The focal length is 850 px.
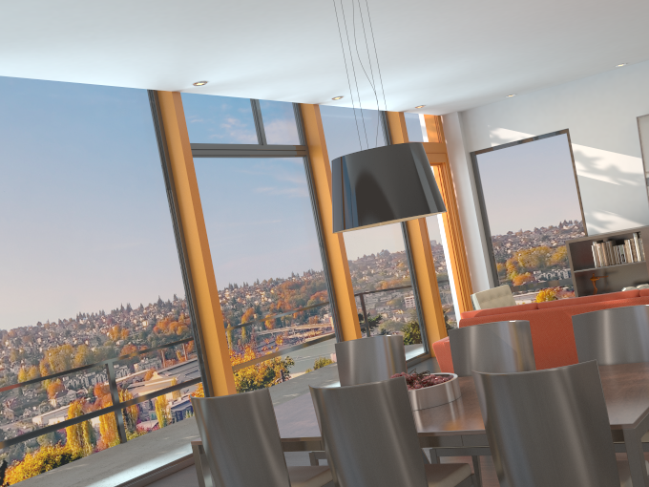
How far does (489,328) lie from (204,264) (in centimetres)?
324

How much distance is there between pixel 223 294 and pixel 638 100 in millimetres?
6029

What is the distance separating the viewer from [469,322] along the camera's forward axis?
681 centimetres

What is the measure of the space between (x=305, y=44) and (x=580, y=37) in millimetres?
3209

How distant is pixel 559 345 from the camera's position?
6481 millimetres

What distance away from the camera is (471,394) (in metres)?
4.07

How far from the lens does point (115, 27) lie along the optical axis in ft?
17.4

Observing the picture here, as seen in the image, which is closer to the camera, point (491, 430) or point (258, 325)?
point (491, 430)

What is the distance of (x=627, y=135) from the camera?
422 inches

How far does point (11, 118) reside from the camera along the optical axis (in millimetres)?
6121

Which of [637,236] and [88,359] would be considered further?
[637,236]

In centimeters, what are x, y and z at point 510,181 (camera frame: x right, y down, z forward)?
(253, -84, 1167)

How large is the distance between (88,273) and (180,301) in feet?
3.33

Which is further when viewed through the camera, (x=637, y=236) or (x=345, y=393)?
(x=637, y=236)

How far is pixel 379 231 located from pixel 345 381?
17.4 ft

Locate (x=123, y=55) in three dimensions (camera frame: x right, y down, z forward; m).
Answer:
(-1.41, -1.32, 5.97)

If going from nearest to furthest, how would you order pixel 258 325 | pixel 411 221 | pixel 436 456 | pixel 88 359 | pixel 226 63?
pixel 436 456, pixel 88 359, pixel 226 63, pixel 258 325, pixel 411 221

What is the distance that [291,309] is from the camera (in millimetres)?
8561

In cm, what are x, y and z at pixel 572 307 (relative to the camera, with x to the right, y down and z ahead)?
(185, 48, 636)

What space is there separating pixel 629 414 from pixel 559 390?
0.39 metres

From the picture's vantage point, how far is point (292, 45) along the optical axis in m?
6.57

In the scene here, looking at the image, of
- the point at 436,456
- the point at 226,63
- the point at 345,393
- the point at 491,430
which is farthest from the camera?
the point at 226,63

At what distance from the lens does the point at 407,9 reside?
243 inches
